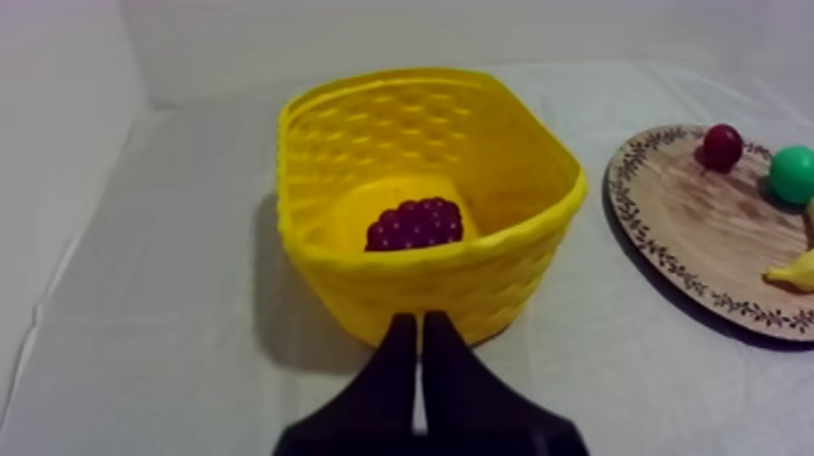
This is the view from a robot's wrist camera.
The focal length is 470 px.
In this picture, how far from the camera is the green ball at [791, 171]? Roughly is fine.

0.38 m

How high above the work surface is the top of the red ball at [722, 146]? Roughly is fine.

0.05 m

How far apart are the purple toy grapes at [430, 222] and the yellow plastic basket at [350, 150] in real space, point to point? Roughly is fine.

0.13 m

